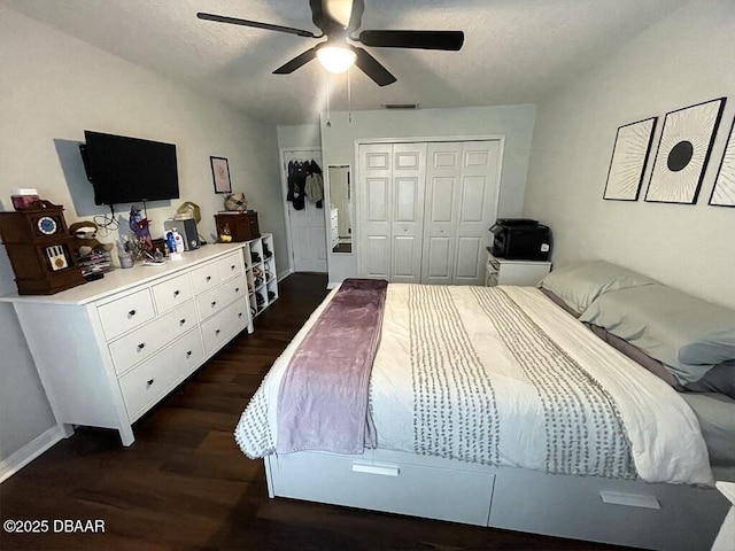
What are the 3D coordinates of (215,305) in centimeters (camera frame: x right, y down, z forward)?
(-131, 26, 252)

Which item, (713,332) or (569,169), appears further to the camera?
(569,169)

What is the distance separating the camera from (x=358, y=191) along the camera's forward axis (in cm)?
399

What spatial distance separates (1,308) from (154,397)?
2.97 ft

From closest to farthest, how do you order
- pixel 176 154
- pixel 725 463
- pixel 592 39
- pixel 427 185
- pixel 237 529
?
pixel 725 463 < pixel 237 529 < pixel 592 39 < pixel 176 154 < pixel 427 185

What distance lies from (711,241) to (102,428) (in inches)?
138

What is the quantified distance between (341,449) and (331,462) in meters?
0.19

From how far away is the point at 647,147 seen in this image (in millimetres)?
1748

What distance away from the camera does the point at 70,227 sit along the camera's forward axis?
1.78 m

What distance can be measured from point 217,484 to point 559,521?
1.62 meters

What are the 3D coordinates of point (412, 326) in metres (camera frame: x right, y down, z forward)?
(0.26, 0.30, 1.70)

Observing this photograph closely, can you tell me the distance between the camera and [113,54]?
2.05m

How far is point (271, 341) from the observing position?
292 centimetres

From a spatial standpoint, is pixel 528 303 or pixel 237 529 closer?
pixel 237 529

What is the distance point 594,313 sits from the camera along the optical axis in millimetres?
1577

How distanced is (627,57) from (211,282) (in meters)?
3.41

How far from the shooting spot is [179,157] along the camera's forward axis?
8.85 feet

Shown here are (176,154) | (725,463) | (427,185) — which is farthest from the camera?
(427,185)

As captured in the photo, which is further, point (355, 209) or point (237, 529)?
point (355, 209)

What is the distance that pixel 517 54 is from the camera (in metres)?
2.11

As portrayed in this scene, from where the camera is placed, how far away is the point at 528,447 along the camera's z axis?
1089 mm

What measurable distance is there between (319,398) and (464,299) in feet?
4.38

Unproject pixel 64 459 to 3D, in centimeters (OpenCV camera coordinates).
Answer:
(-171, 104, 165)
